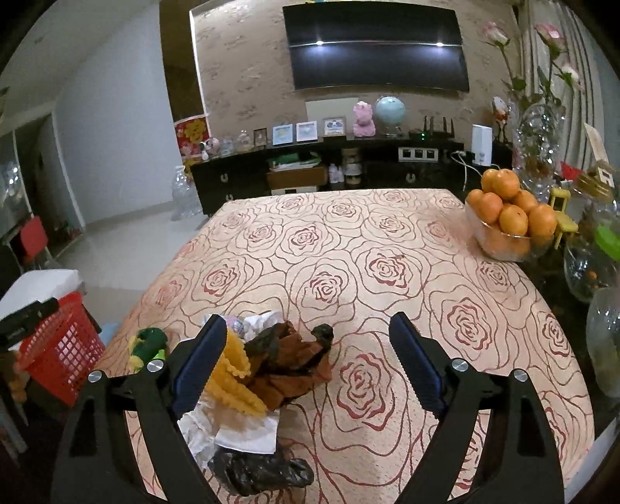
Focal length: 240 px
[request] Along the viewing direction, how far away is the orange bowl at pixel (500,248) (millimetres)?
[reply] 274
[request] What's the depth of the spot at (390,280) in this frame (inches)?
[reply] 12.3
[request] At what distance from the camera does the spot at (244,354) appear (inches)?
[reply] 6.2
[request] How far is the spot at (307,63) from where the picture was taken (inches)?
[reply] 45.9
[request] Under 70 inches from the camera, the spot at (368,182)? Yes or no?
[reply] Yes
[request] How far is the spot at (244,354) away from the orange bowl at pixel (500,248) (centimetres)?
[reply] 36.4
